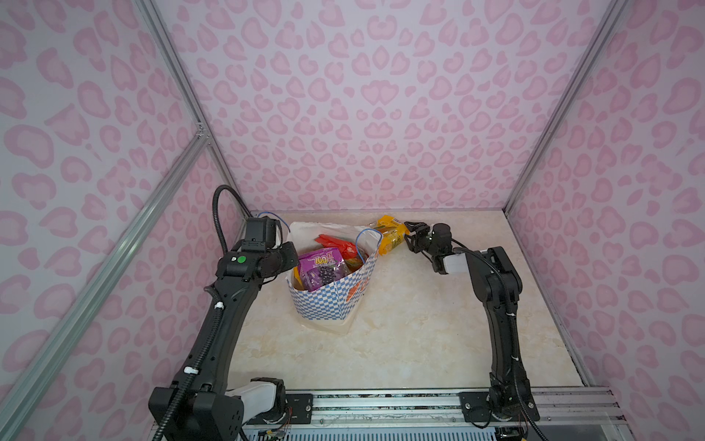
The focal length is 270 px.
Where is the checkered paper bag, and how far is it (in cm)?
(336, 306), 75.1 cm
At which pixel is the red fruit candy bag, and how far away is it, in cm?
(349, 250), 86.2 cm
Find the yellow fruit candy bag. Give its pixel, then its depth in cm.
(298, 282), 82.3 cm
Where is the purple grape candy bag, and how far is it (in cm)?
(318, 269), 77.9 cm
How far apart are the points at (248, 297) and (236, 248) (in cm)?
12.8
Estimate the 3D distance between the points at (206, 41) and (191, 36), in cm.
3.7
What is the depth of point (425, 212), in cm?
124.1
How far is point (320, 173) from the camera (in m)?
1.11
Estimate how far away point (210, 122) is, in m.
0.93
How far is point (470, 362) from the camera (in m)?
0.84
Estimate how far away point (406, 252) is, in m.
1.08
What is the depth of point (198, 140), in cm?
89.2
